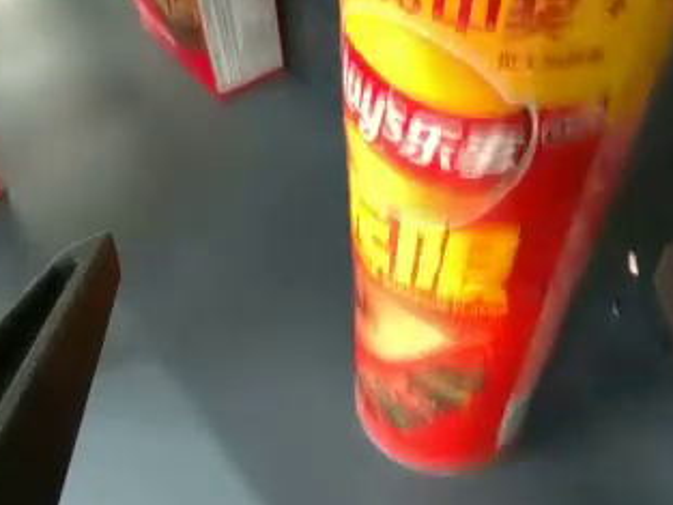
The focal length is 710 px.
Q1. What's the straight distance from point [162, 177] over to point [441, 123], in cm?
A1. Looks like 26.9 cm.

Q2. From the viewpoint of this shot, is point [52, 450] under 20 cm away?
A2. yes

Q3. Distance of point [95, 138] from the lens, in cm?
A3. It's about 40.5 cm away.

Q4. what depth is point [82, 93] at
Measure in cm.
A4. That's 43.5 cm.

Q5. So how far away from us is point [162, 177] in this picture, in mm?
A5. It's roughly 379 mm from the lens.

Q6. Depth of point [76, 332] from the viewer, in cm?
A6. Somewhere near 10.2 cm.

